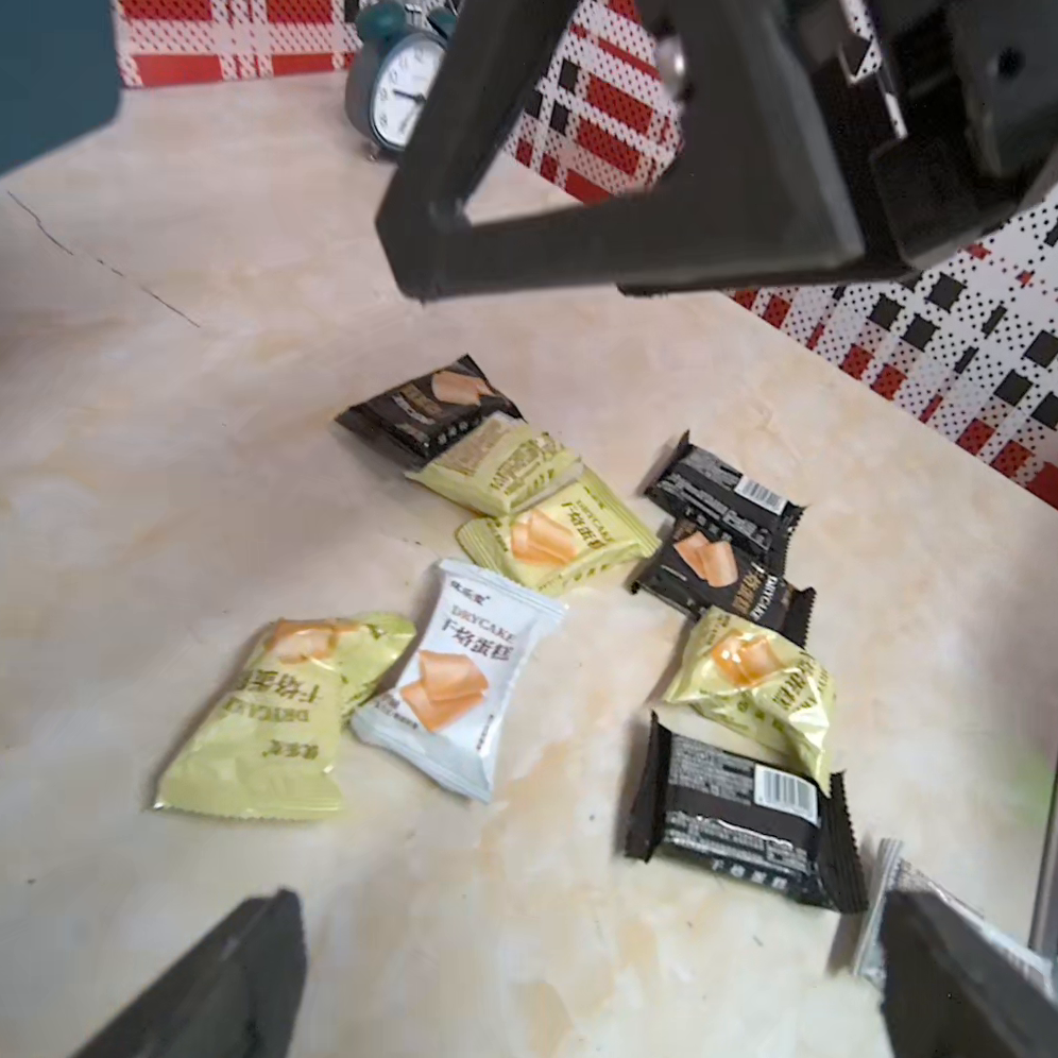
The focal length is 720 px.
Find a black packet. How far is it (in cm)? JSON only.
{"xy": [719, 809], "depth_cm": 26.2}
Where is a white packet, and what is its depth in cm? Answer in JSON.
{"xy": [437, 716], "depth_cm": 25.1}
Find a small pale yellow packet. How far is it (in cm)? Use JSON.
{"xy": [748, 681], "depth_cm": 29.3}
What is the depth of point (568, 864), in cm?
25.0
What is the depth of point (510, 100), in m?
0.109
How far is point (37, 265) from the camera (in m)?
0.370
